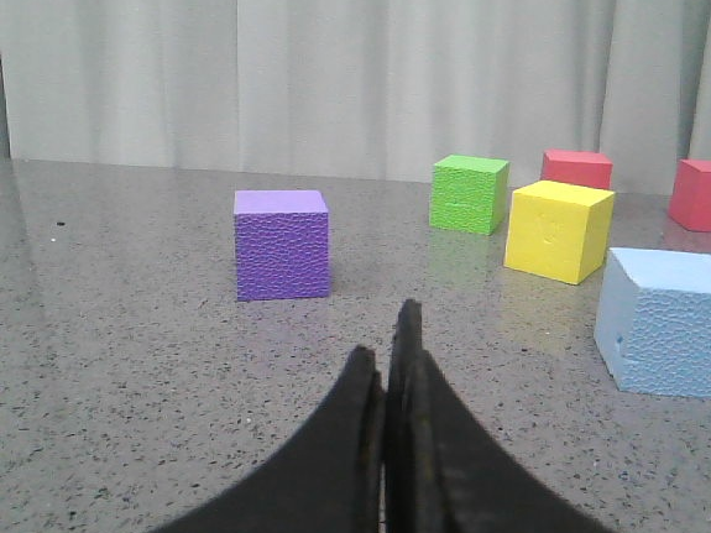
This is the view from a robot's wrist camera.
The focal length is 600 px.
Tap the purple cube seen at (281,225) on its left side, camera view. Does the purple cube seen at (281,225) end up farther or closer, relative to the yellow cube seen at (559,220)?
Closer
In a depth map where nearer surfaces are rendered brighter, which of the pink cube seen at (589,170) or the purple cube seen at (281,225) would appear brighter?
The purple cube
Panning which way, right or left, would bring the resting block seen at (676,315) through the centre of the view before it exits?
Right
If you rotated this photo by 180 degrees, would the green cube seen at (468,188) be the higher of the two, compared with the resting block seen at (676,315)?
No
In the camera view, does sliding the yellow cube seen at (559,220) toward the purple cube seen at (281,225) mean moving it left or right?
Left
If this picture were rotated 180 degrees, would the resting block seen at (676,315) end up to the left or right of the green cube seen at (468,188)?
Left
